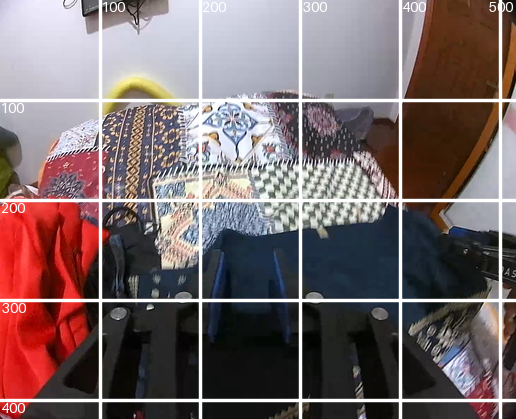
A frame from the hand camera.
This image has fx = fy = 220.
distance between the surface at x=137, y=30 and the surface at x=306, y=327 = 46.5 in
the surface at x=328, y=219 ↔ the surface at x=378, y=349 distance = 12.1 in
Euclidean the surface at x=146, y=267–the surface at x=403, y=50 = 84.5 in
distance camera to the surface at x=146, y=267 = 9.2 in
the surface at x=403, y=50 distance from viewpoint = 44.5 in
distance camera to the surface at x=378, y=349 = 2.0 in
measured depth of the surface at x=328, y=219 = 13.7 in
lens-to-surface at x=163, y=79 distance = 34.9 in
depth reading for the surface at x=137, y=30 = 25.0 in
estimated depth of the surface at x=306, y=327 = 2.6 in
